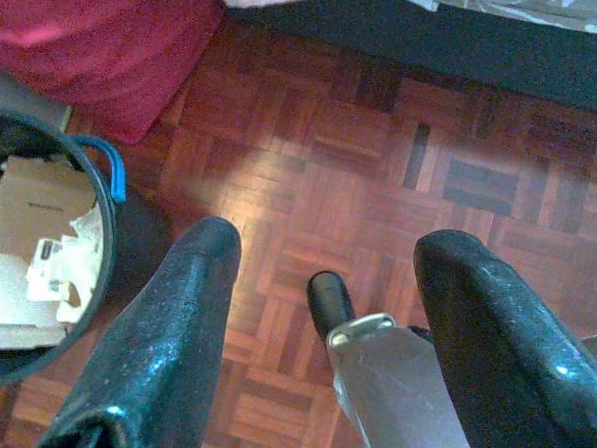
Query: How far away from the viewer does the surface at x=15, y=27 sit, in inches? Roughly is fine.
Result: Approximately 16 in.
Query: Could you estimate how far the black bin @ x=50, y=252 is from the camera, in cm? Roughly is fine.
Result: Maybe 51 cm.
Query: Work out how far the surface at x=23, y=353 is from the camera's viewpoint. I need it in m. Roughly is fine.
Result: Close to 0.43 m.
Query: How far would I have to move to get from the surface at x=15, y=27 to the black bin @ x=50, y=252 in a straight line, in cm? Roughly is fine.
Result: It comes to 27 cm.
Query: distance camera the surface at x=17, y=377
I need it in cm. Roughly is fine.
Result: About 40 cm from the camera.
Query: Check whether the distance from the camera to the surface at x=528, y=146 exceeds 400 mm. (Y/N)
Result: Y
